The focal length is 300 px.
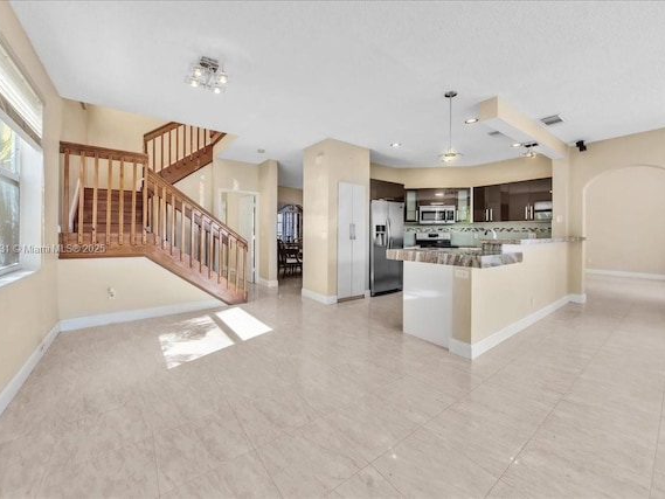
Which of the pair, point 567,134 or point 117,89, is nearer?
point 117,89

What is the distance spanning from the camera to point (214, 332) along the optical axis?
353 cm

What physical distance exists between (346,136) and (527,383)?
12.8 ft

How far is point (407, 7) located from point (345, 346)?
286cm

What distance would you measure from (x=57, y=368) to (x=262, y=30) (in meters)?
3.22

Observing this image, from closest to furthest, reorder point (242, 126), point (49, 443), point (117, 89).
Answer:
point (49, 443), point (117, 89), point (242, 126)

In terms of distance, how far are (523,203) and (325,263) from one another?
4.16 m

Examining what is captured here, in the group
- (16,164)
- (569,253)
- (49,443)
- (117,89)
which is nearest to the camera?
(49,443)

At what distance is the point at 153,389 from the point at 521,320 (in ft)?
12.6

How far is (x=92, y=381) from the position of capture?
2.34 metres

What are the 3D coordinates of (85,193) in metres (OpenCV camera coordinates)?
(-3.76, -0.86, 4.59)

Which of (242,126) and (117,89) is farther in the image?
(242,126)

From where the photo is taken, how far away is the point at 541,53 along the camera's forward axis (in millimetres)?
2544

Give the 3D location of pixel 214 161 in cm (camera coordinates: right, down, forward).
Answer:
(-242, -180, 619)

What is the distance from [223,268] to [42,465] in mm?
4541

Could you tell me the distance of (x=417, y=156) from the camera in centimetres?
593

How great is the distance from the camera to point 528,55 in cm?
258

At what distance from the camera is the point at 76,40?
2.39 m

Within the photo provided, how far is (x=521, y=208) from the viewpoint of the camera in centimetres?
601

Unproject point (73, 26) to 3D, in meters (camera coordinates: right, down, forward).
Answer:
(-1.93, -1.66, 2.24)

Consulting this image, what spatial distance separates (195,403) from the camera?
2043 mm

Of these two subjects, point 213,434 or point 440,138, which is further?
point 440,138

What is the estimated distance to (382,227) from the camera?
5.84 metres
